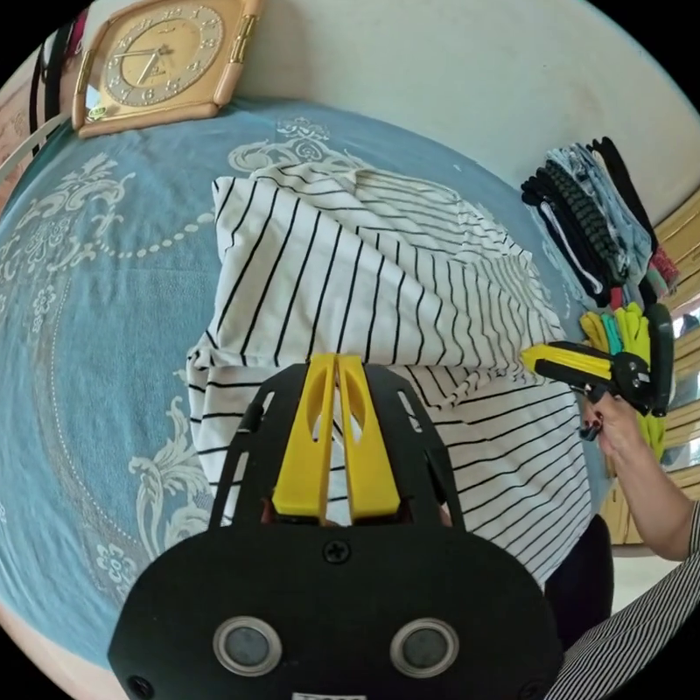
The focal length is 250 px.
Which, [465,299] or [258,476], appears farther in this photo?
[465,299]

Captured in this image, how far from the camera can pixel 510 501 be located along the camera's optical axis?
0.754 feet

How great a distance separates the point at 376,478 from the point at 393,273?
23.7 cm

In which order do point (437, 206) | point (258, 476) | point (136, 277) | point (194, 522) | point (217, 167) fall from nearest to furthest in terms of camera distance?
1. point (258, 476)
2. point (194, 522)
3. point (136, 277)
4. point (217, 167)
5. point (437, 206)

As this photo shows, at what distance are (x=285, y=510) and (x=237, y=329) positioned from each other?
0.16 m

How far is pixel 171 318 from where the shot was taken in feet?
0.61

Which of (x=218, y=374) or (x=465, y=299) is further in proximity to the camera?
(x=465, y=299)

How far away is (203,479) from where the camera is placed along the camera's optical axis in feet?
0.50

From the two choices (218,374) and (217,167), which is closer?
(218,374)

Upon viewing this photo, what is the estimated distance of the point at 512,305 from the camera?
14.03 inches

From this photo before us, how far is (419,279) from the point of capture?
0.29 metres

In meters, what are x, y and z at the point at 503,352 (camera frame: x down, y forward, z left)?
(0.000, 0.305, -0.213)

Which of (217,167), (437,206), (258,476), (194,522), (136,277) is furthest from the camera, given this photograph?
(437,206)

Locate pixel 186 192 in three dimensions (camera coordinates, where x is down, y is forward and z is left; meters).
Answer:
(-0.207, 0.237, 0.205)

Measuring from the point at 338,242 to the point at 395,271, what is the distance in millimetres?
71

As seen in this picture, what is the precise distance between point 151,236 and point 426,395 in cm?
34.3

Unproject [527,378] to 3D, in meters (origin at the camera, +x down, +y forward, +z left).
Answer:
(0.039, 0.318, -0.270)

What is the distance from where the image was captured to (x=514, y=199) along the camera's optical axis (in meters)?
0.62

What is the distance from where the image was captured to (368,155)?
0.39 meters

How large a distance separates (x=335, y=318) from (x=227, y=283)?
100 millimetres

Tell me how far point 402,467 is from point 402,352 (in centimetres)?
16.9

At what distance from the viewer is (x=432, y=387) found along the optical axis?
24.2 cm

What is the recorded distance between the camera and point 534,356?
30.6 centimetres
